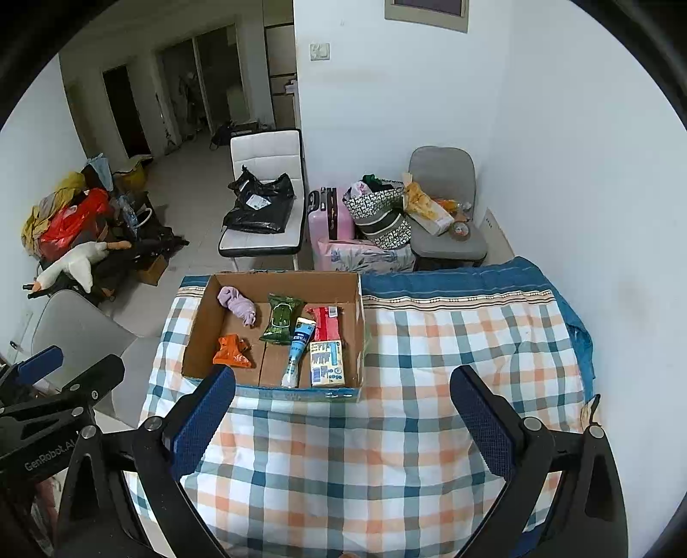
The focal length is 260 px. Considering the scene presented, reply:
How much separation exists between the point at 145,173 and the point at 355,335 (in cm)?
431.9

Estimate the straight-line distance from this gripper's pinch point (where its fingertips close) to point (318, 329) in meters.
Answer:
0.430

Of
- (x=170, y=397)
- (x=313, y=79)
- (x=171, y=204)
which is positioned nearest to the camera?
(x=170, y=397)

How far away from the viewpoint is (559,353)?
50.3cm

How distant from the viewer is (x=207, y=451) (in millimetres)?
405

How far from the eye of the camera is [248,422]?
44.0 centimetres

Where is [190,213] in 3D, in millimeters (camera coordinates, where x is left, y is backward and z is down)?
(1450, -2168, -748)

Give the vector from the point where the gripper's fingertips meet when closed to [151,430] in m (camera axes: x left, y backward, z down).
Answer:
(0.063, 0.069, 0.009)

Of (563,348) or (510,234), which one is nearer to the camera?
(563,348)

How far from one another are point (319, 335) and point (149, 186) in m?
3.601

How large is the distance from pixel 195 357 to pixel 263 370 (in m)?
0.148

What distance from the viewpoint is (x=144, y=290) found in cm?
159.0

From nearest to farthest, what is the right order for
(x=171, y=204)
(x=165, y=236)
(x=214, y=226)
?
(x=165, y=236), (x=214, y=226), (x=171, y=204)

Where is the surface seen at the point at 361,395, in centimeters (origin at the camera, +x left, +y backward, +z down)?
(-3.9, -49.4, 20.7)

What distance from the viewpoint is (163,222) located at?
210.3 centimetres

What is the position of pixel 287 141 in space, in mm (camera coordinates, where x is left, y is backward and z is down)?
(279, -1192, -769)

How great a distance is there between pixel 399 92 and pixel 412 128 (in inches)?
8.27

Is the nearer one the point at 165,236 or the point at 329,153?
the point at 329,153

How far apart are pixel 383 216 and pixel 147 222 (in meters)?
1.904

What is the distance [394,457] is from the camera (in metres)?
0.414

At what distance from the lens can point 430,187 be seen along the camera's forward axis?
129.1cm

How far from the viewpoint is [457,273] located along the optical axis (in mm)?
688

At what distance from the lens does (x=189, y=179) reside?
262.9 centimetres

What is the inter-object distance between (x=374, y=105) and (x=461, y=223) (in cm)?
73.5

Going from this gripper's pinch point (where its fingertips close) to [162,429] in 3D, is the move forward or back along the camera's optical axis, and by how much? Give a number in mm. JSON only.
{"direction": "back", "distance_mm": 67}

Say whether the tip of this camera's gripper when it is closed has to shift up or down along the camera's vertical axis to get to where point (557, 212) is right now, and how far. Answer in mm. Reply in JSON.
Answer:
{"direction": "up", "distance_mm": 308}
